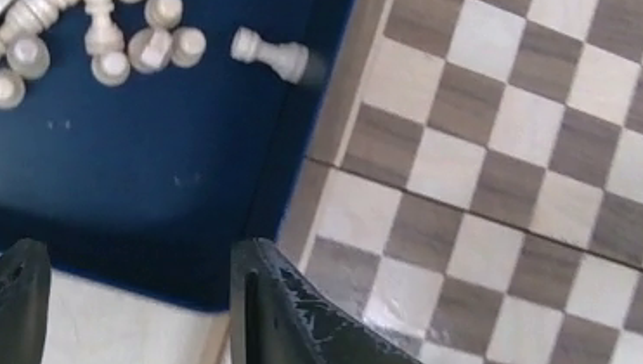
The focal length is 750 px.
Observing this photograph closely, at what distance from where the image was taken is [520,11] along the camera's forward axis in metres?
0.342

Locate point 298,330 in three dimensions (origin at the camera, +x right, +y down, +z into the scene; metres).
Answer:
(-0.003, 0.019, 0.098)

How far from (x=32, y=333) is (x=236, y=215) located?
213 mm

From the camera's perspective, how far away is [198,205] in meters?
0.324

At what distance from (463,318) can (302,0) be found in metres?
0.156

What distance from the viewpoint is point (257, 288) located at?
4.75 inches

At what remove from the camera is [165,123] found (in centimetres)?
31.6

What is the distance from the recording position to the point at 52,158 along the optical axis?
302 millimetres

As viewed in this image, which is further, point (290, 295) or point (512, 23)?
point (512, 23)

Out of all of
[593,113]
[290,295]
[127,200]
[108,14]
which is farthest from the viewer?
[593,113]

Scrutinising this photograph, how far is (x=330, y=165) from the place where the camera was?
12.53 inches

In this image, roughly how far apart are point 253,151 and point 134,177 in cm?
5.4

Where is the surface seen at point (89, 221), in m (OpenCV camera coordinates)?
(-0.100, 0.017, 0.310)

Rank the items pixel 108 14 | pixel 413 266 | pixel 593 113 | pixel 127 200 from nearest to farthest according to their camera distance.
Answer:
1. pixel 108 14
2. pixel 127 200
3. pixel 413 266
4. pixel 593 113

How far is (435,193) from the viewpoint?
33.6 centimetres

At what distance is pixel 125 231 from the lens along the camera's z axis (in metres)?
0.315

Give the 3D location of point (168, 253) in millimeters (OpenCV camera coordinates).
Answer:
(-67, 31, 322)

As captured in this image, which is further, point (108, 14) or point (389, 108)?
point (389, 108)

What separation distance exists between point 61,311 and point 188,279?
5.6 cm

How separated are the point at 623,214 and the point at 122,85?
0.234 metres

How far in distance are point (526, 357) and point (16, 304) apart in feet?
0.955

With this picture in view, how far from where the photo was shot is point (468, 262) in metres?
0.344

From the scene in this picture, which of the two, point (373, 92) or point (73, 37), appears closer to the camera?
point (73, 37)
